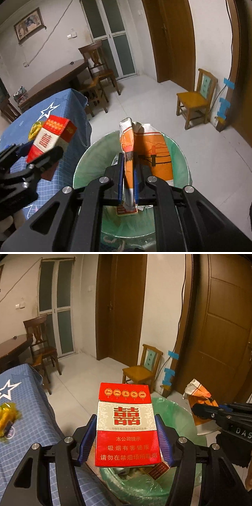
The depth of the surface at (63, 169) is 261 millimetres.
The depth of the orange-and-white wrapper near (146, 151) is 141 millimetres.
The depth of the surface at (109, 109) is 1643 millimetres.
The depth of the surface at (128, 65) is 2176 millimetres.
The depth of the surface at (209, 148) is 846 millimetres.
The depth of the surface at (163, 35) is 1335 millimetres.
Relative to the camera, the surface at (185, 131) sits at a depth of 1054 millimetres.
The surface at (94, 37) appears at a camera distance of 1623 millimetres.
